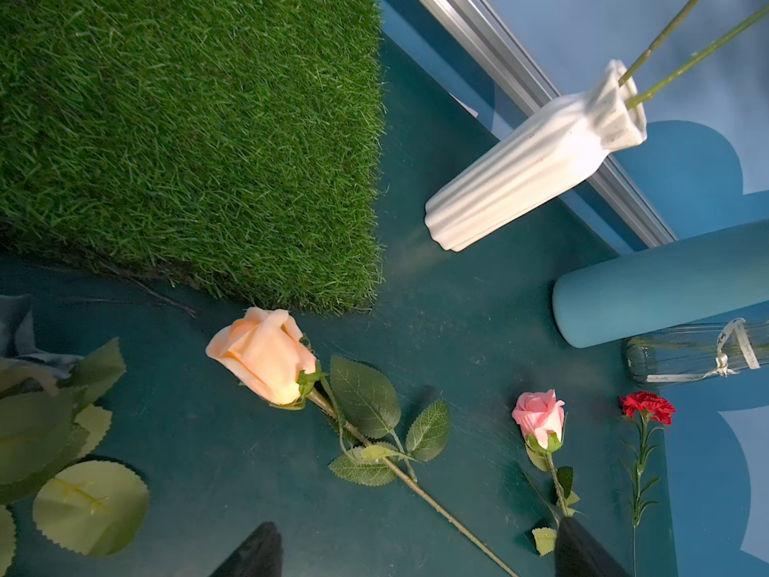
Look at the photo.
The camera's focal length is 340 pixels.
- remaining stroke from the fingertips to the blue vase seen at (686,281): 26.1 centimeters
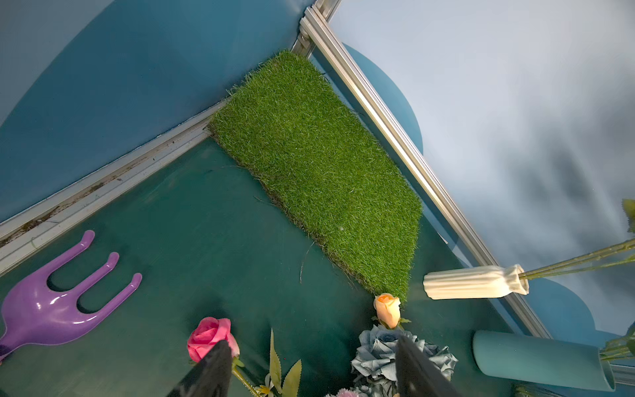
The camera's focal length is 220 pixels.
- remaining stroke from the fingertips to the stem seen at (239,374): 9.2 centimeters
